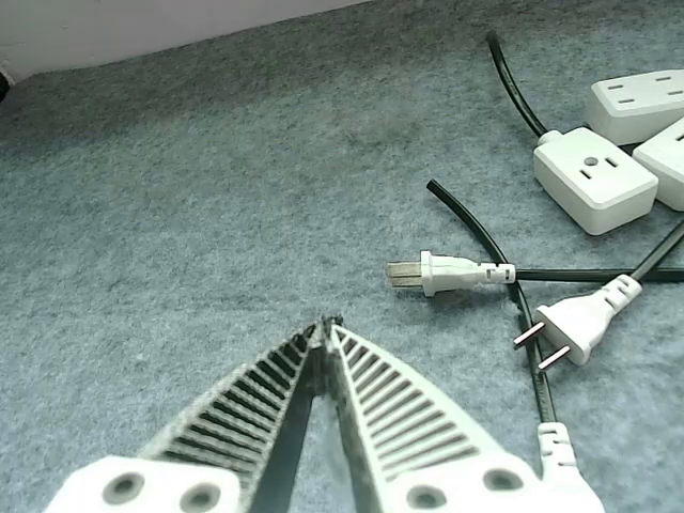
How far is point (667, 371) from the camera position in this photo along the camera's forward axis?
17.0 centimetres

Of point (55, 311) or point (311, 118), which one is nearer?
point (55, 311)

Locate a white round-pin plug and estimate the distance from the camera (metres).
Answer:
(572, 326), 0.177 metres

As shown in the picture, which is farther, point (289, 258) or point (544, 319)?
point (289, 258)

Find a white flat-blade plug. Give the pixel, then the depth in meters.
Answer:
(444, 273), 0.200 meters

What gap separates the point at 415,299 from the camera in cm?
21.8

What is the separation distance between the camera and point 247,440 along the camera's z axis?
0.281 feet

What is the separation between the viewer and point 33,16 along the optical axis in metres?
0.458

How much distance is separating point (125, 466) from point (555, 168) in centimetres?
20.3

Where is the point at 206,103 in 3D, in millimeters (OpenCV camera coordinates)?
(-106, -121, 381)

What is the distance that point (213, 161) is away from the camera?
1.081 ft

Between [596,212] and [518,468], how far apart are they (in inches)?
6.03

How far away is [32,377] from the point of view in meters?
0.256

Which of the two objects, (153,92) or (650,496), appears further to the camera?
(153,92)

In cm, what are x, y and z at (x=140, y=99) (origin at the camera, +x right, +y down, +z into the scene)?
(-17.3, -13.5, 41.7)

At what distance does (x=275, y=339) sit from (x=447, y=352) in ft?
0.261

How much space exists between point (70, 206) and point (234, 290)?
0.575ft

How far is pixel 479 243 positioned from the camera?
0.226 meters

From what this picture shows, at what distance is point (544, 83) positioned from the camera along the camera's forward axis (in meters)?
0.281
